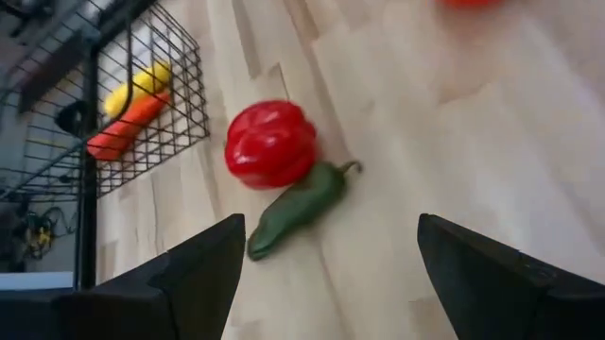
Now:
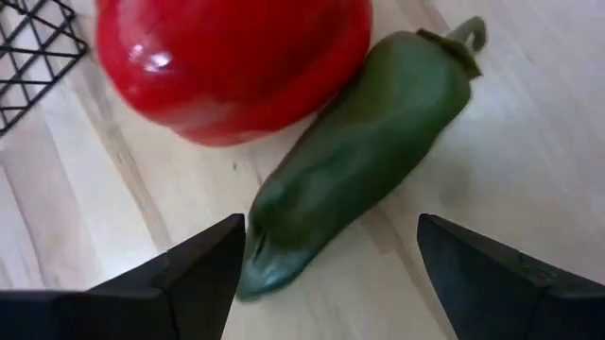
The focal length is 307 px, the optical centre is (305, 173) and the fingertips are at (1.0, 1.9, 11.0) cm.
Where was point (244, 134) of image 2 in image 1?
[264, 186]
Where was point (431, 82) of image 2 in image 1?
[324, 181]
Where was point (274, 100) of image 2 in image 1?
[274, 176]
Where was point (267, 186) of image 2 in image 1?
[266, 206]
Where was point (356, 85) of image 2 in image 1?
[303, 176]
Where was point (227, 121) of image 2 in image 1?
[258, 180]
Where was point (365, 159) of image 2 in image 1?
[301, 203]
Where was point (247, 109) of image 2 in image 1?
[265, 177]
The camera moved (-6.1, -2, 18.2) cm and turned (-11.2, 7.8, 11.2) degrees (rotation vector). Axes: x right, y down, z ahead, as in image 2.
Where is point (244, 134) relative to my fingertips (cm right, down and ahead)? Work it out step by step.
Match in image 1: (264, 186)
Lens distortion: small, but there's too little parallax to triangulate reliably
Depth: about 10.9 cm
Right of the camera = (x - centre x) * depth / focal length = (244 - 305) * 10.9 / 307 = -2.2 cm
Down from the camera = (y - centre y) * depth / focal length = (134 - 173) * 10.9 / 307 = -1.4 cm
Offset = (right, down, depth) - fingertips = (-2.2, -1.4, 10.9) - (1.0, 1.9, 11.0) = (-3.2, -3.3, -0.1) cm
If I closed now, would that point be between the fingertips? no
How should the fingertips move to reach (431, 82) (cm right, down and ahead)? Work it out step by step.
Match in image 1: (324, 181)
Lens distortion: small
Corrected for the turn = (324, 181) rotated by (11.2, -7.8, -11.2) degrees = (278, 121)
Shift in x = 278 - 431 = -153 px
Pixels from centre = 278 - 305 = -27 px
Depth = (focal length * move right - pixels from centre * move ahead) / shift = (307 * (-6.1) - (-27) * 18.2) / (-153) = (-1872.7 - (-491.4)) / (-153) = -1381.3 / (-153) = 9.0 cm
Right of the camera = (x - centre x) * depth / focal length = (431 - 305) * 9.0 / 307 = 3.7 cm
Down from the camera = (y - centre y) * depth / focal length = (82 - 173) * 9.0 / 307 = -2.7 cm
Offset = (right, down, depth) - fingertips = (3.7, -2.7, 9.0) - (1.0, 1.9, 11.0) = (2.7, -4.6, -2.0) cm
If I closed now, would that point be between the fingertips? no
